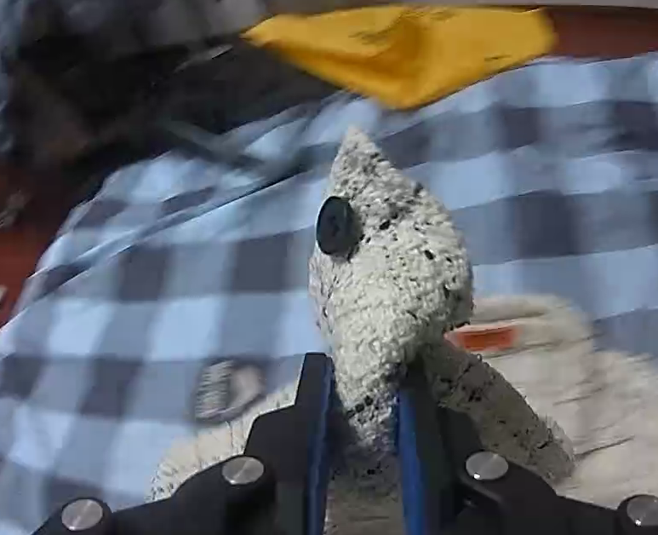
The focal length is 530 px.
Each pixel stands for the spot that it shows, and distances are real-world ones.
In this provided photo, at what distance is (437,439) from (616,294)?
45.6 cm

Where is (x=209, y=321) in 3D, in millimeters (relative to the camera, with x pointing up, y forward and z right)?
(-59, 557, -129)

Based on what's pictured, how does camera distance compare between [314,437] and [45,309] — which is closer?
[314,437]

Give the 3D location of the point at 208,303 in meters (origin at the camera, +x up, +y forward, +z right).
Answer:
(-0.041, 0.574, -0.135)

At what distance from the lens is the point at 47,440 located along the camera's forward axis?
493mm

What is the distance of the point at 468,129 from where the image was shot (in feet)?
2.054

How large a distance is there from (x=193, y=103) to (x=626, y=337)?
0.697m

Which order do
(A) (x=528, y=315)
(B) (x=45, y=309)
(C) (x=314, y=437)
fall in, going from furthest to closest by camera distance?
(B) (x=45, y=309), (A) (x=528, y=315), (C) (x=314, y=437)

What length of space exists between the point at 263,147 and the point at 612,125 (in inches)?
18.52

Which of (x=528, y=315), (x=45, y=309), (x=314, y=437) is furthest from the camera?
(x=45, y=309)

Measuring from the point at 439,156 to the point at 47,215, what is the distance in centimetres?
150.5

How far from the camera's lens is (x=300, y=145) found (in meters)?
0.686

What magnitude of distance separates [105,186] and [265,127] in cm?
26.9

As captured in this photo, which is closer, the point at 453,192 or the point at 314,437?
the point at 314,437

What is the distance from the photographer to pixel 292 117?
723 mm

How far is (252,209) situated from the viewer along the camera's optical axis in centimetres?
64.8

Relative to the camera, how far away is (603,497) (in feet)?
1.095

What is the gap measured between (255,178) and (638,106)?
52.1 centimetres

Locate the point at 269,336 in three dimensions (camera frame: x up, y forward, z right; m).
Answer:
(-0.070, 0.529, -0.061)

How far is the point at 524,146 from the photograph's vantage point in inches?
23.50

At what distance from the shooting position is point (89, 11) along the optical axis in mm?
1039

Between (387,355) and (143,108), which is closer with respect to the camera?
(387,355)

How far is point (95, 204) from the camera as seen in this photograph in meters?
0.727
